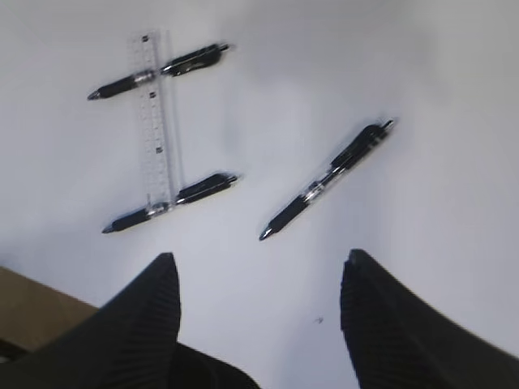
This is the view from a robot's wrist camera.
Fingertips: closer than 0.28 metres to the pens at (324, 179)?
yes
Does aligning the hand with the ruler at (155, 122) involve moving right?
no
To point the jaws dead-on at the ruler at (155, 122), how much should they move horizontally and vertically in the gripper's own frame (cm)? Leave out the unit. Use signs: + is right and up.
-8.9, -3.2
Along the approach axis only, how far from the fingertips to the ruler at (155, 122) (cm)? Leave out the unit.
26.0
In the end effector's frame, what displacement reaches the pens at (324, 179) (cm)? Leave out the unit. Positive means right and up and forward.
5.9, -6.1, 19.3
